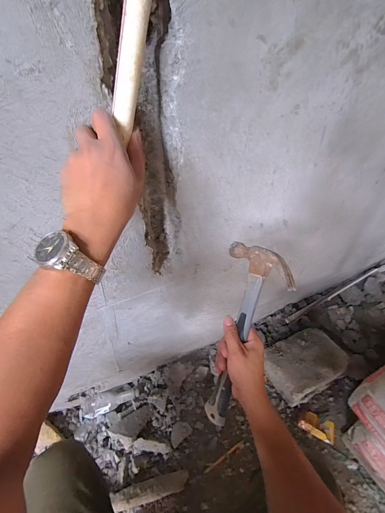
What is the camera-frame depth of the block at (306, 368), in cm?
93.0
